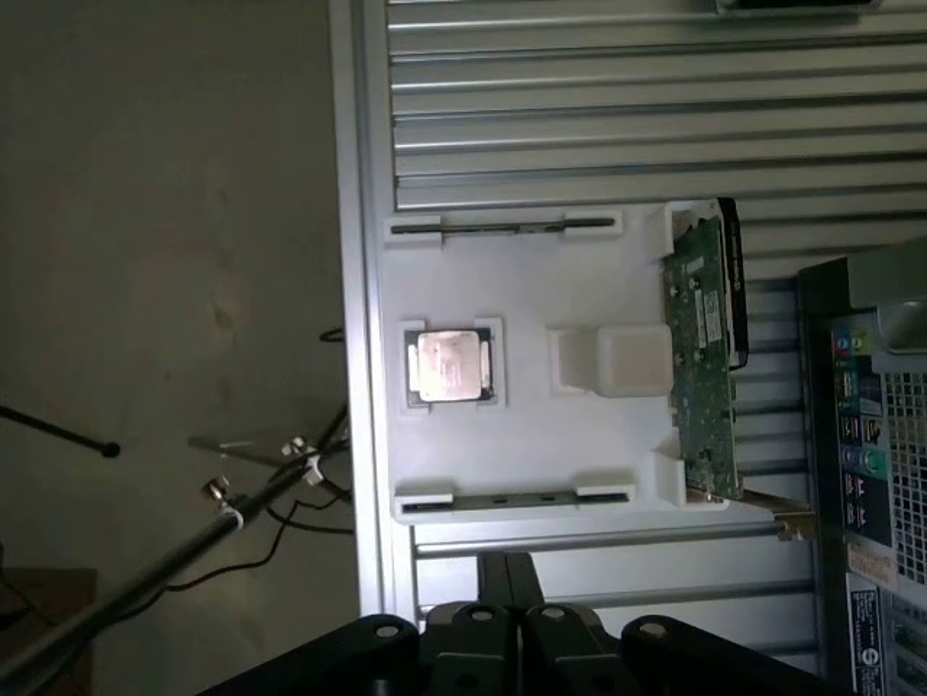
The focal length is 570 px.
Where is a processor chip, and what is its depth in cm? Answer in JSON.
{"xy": [449, 363], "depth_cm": 34.8}
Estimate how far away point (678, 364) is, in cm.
33.7
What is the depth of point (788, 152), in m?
0.38
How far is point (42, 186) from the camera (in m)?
1.26
